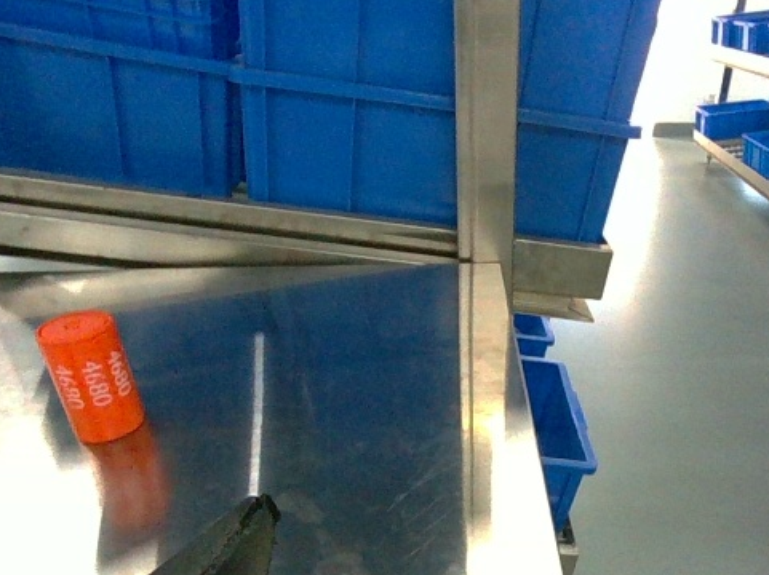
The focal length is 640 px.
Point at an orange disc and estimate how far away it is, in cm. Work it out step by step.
Pixel: (82, 347)
Edges: (69, 313), (117, 438)
Size in the image = sqrt((117 - 69)^2 + (438 - 313)^2) = 134 px
Real size ≈ 9.2 cm
Depth = focal length * real size / size in the image = 640 * 9.2 / 134 = 43.9 cm
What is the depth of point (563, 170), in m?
0.778
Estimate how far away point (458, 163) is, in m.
0.687
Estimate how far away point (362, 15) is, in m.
0.682
